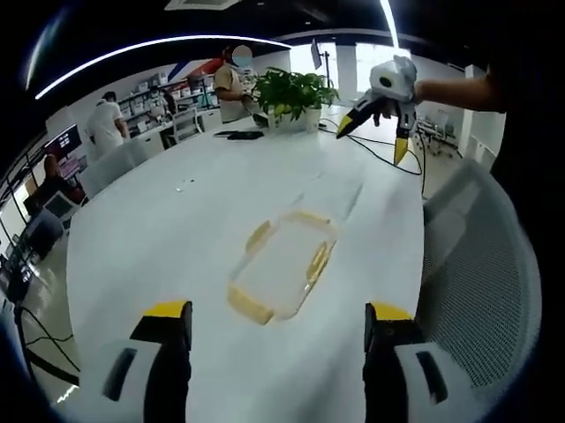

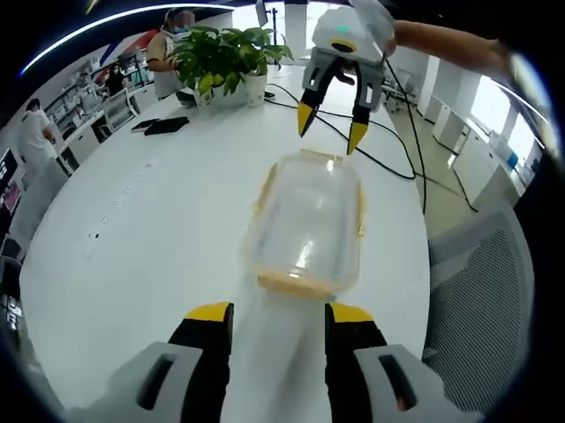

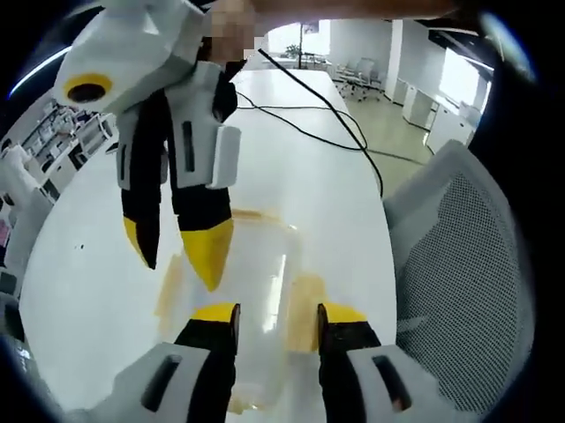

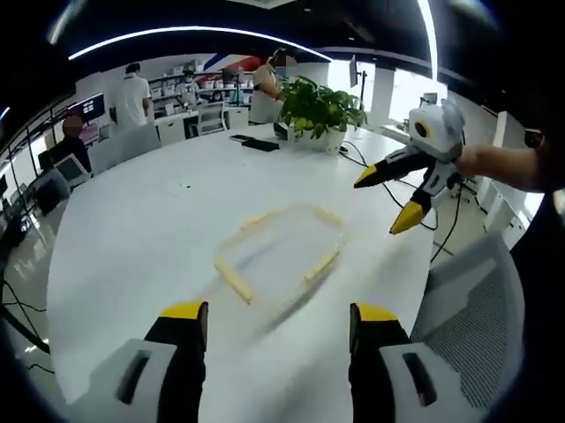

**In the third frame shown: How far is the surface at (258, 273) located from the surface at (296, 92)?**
Close to 76.7 centimetres.

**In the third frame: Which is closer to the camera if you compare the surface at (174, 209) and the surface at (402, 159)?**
The surface at (174, 209) is nearer.

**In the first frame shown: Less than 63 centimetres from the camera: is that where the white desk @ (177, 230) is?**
Yes

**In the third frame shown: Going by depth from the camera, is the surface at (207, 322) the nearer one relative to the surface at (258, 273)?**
Yes

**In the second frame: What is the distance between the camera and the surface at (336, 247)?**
I'd estimate 24.1 centimetres.

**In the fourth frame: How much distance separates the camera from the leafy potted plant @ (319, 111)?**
Depth: 63.5 centimetres.

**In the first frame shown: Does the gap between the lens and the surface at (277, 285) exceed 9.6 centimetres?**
Yes

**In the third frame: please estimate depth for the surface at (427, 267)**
I'd estimate 18.5 centimetres.

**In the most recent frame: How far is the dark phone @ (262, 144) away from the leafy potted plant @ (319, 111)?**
~27.6 centimetres

